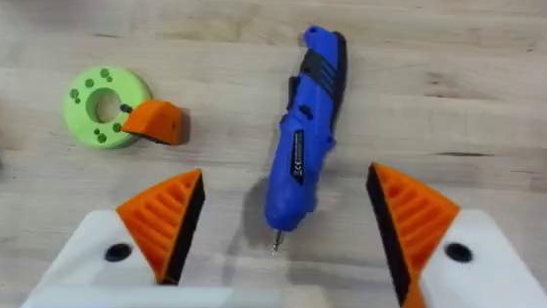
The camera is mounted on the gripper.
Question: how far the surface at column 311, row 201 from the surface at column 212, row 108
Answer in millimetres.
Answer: 148

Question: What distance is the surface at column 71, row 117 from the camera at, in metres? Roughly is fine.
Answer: 0.38

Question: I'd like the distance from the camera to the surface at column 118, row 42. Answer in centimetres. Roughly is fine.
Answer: 41

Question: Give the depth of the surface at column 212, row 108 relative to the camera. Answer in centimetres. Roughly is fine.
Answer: 39

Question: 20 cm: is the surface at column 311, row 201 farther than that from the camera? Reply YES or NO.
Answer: YES

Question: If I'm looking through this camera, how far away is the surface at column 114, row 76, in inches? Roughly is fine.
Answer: 15

